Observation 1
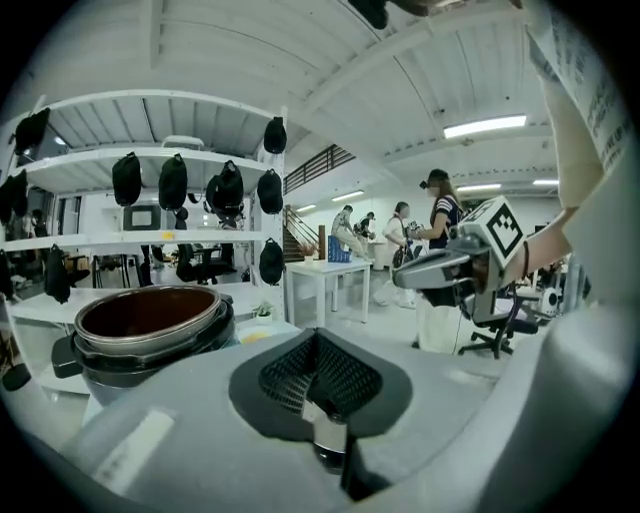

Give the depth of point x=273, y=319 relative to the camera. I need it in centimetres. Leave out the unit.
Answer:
55
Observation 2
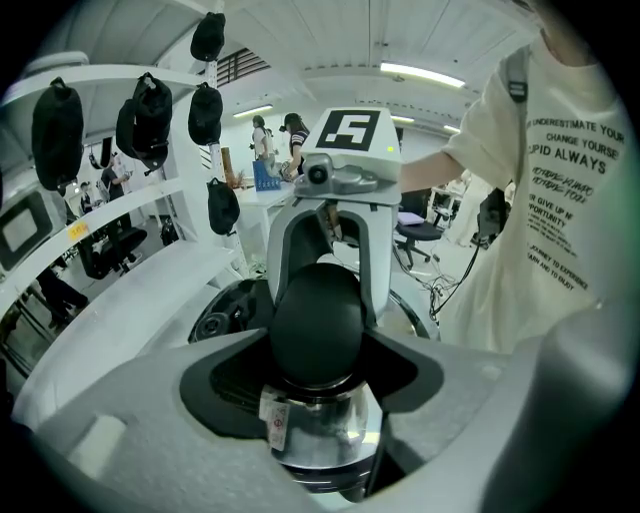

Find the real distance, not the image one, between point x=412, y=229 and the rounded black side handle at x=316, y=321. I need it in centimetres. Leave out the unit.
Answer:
169
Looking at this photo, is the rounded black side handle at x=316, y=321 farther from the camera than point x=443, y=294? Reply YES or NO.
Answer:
NO
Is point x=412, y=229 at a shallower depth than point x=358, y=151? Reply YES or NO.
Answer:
NO
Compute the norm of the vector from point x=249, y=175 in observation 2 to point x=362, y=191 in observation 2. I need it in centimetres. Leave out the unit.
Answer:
491
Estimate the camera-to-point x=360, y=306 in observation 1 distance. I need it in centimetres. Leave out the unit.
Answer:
225
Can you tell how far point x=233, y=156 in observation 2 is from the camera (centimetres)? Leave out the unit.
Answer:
371
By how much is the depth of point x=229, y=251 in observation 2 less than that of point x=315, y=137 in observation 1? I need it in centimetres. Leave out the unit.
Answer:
260
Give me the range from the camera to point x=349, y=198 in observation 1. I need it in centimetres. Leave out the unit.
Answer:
487
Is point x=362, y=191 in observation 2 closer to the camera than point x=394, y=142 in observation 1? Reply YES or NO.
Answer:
YES
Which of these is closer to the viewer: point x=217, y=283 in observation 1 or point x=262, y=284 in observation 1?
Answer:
point x=262, y=284 in observation 1
